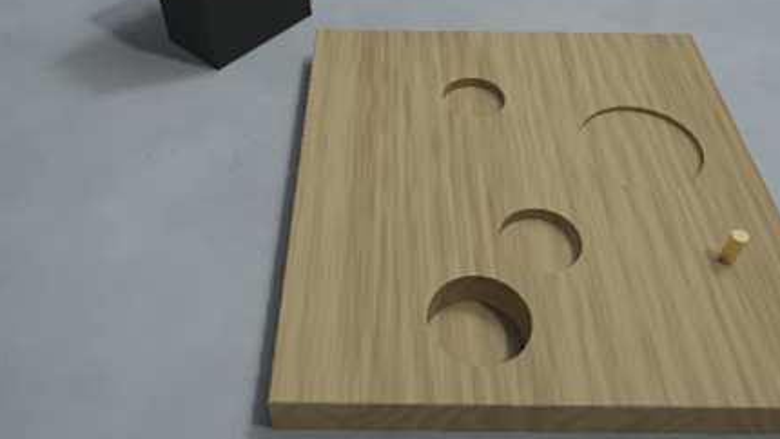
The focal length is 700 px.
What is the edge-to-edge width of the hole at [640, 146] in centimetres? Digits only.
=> 5
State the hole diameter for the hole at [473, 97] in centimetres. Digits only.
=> 3
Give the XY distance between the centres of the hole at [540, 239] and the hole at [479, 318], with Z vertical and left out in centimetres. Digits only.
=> 4
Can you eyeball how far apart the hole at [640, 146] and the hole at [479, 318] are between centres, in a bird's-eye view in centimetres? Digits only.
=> 11
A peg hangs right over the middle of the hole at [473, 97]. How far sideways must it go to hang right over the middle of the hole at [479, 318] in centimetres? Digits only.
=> 11
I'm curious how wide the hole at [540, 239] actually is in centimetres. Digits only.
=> 3
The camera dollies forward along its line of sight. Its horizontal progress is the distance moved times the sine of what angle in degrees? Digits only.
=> 40
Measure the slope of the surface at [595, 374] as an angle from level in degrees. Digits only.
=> 0
